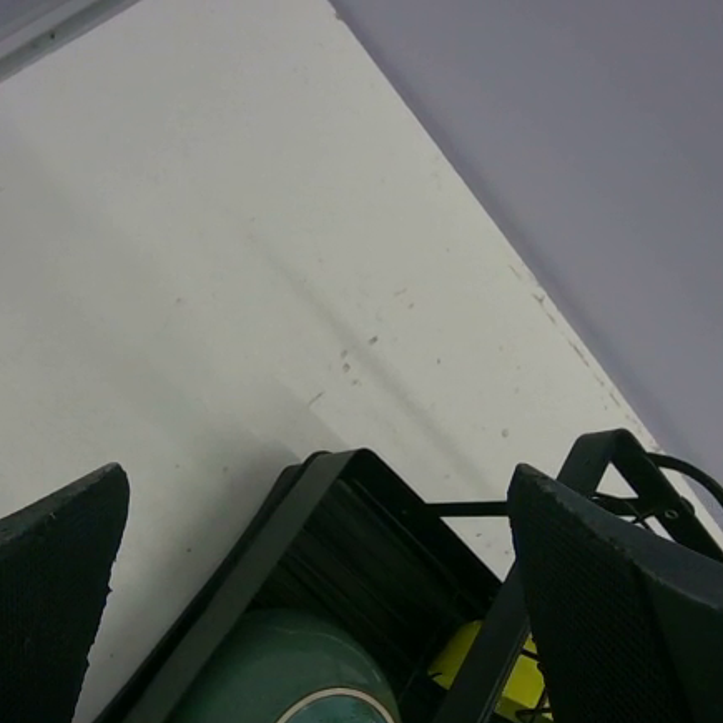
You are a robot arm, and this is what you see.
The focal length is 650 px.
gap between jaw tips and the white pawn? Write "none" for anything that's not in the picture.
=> none
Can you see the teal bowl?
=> yes
